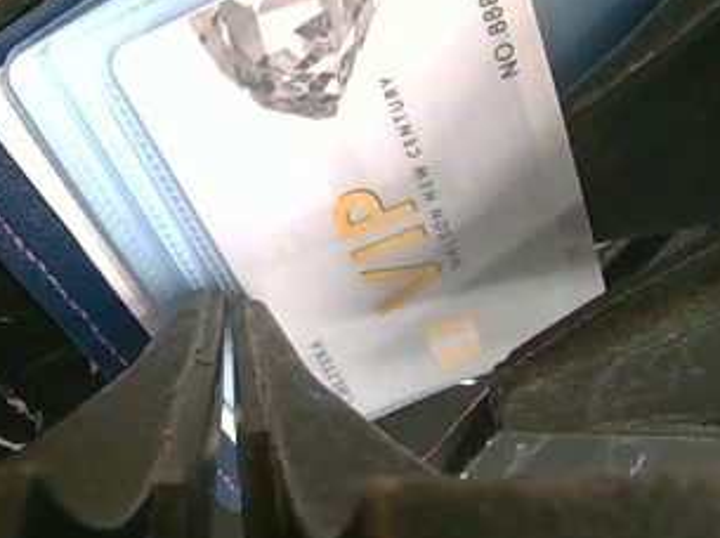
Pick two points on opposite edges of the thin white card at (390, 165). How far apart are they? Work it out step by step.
Real span ≈ 5.4 cm
Edges: (218, 246), (554, 89)
Span in the image = √((554 - 218)² + (246 - 89)²) = 371 px
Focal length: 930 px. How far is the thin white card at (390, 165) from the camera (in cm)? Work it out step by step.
Depth = focal length × real span / span in the image = 930 × 5.4 / 371 = 13.5 cm
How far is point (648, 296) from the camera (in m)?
0.113
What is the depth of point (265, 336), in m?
0.122
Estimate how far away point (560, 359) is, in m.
0.119
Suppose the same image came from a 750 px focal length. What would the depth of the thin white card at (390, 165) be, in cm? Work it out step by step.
Depth = focal length × real span / span in the image = 750 × 5.4 / 371 = 10.9 cm
